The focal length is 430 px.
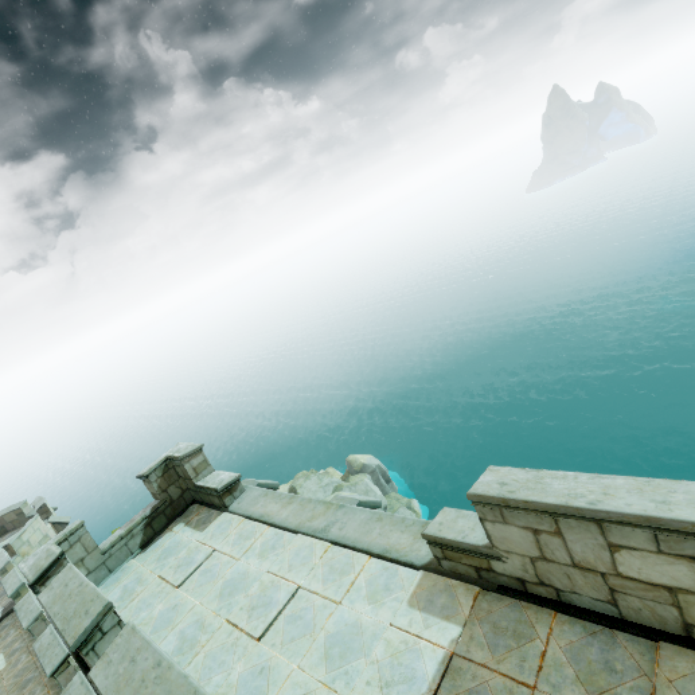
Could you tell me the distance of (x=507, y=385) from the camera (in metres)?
62.8

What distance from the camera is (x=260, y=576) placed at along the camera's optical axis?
719 centimetres

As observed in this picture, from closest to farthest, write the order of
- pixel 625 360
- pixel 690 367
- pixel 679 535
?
1. pixel 679 535
2. pixel 690 367
3. pixel 625 360

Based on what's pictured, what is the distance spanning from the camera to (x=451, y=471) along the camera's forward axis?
169 feet

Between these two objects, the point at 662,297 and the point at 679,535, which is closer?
the point at 679,535

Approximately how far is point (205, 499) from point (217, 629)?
3.94 m

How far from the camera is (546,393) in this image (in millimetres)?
56086

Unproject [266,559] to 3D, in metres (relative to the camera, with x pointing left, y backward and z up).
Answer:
(1.44, -7.52, -3.72)

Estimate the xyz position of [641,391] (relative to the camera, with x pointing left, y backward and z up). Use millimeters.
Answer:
(-35583, -55420, -5457)

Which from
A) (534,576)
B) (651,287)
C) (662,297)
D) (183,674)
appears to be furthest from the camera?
(651,287)

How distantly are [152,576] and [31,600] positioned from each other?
11.8m

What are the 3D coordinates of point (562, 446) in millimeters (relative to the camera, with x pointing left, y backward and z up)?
(-23814, -50391, -11192)

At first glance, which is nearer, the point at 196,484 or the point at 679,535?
the point at 679,535

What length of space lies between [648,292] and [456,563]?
78.1m

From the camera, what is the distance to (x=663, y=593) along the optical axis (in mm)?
4048

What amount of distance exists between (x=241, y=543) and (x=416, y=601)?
13.0ft

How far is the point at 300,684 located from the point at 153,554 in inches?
213

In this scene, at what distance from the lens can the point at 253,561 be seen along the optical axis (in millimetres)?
7629

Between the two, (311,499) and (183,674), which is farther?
(311,499)

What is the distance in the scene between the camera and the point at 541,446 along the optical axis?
165 ft

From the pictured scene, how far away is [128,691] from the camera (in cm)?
437

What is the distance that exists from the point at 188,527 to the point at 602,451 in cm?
5289

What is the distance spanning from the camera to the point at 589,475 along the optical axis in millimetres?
4586
